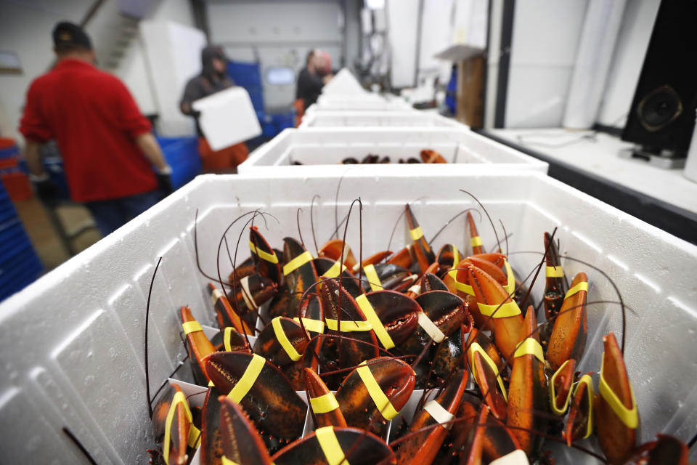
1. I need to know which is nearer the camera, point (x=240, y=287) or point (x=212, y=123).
point (x=240, y=287)
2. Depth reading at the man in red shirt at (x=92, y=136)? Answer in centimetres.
163.6
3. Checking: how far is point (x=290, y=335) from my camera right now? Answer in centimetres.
78.5
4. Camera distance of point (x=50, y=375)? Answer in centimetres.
61.1
